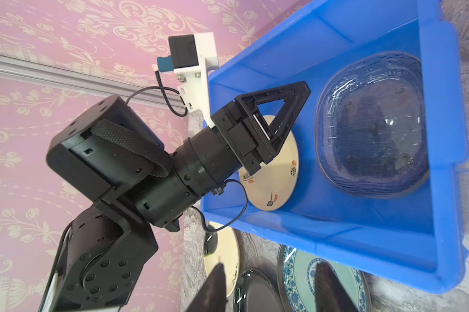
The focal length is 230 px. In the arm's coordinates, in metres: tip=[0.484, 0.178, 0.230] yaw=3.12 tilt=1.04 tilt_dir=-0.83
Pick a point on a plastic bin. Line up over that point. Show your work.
Plastic bin: at (397, 238)
Spot straight below the gripper: (433, 232)
Offset right in the image ≈ -0.022 m
Offset up in the image ≈ -0.004 m
Image right, in the arm's axes = (cos(yaw), sin(yaw)) = (cos(3.12), sin(3.12)) = (-1.000, 0.022)
Image up, in the arm's axes = (-sin(yaw), cos(yaw)) = (-0.022, -1.000)
Move = offset right · image right + offset up · image up = -0.022 · (-1.000, 0.022) + (-0.004) · (-0.022, -1.000) = (0.022, 0.004) m
Goal = tip + move = (0.484, 0.178) + (0.022, 0.004) = (0.506, 0.182) m
Length of the move = √(0.022² + 0.004²) = 0.022 m
Lined up to begin with (within 0.02 m)? 0.022 ≥ 0.02, so no
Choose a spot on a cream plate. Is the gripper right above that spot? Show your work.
Cream plate: at (270, 185)
Spot straight below the gripper: (433, 232)
Offset right in the image ≈ -0.232 m
Offset up in the image ≈ 0.051 m
Image right, in the arm's axes = (cos(yaw), sin(yaw)) = (cos(3.12), sin(3.12)) = (-1.000, 0.022)
Image up, in the arm's axes = (-sin(yaw), cos(yaw)) = (-0.022, -1.000)
Move = offset right · image right + offset up · image up = -0.232 · (-1.000, 0.022) + 0.051 · (-0.022, -1.000) = (0.231, -0.056) m
Goal = tip + move = (0.484, 0.178) + (0.231, -0.056) = (0.715, 0.122) m
Length of the move = √(0.231² + (-0.056)²) = 0.238 m
Lined up (within 0.02 m)? 0.238 ≥ 0.02, so no
